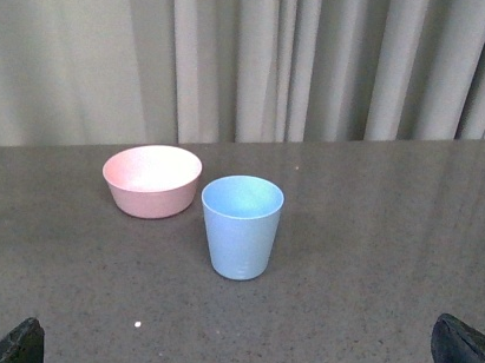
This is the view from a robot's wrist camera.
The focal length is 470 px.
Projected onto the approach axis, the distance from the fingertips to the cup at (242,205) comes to 13.9 inches.
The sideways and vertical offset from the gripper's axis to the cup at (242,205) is 1.5 inches to the right and 6.2 inches down.
